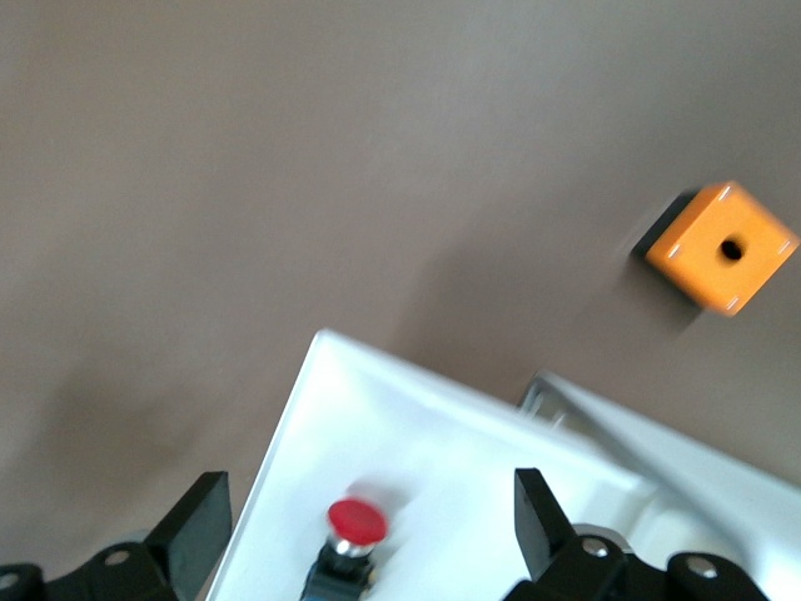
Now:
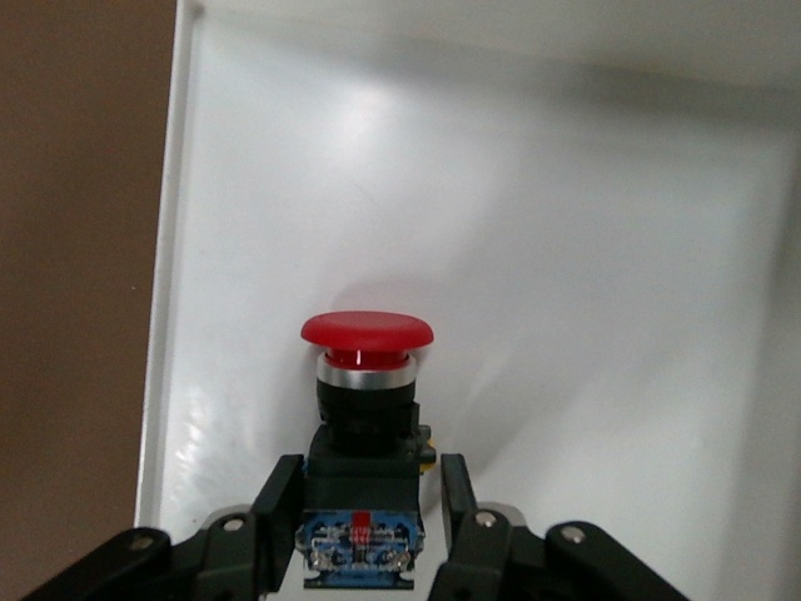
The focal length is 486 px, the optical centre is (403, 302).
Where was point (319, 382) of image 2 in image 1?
[328, 538]
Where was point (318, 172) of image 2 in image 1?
[357, 425]
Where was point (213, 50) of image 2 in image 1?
[323, 354]
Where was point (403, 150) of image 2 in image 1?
[402, 426]
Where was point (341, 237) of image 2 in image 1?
[359, 458]
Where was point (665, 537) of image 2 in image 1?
out of view
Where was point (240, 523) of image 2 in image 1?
on the gripper
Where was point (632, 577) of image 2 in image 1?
on the gripper
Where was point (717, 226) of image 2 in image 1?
hidden
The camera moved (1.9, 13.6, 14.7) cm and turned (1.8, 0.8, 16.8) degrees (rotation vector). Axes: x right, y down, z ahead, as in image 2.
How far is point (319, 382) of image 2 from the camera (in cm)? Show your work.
In image 1: (328, 538)
Lens distortion: small
Without the rotation = (328, 538) rotated by (-1.8, -0.8, -16.8) degrees = (395, 570)
Parallax in y = 570 - 382 = 188 px
Pixels from centre = 570 - 302 = 268 px
Depth = (focal length · move down - pixels from centre · move ahead) / parallax = (486 · 13.6 - 268 · 14.7) / 188 = (6609.6 - 3939.6) / 188 = 2670 / 188 = 14.2 cm
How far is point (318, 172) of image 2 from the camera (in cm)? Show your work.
In image 1: (357, 425)
Lens distortion: small
Without the rotation = (357, 425) rotated by (-1.8, -0.8, -16.8) degrees = (390, 450)
Parallax in y = 450 - 172 = 278 px
Pixels from centre = 450 - 302 = 148 px
Depth = (focal length · move down - pixels from centre · move ahead) / parallax = (486 · 13.6 - 148 · 14.7) / 278 = (6609.6 - 2175.6) / 278 = 4434 / 278 = 15.9 cm
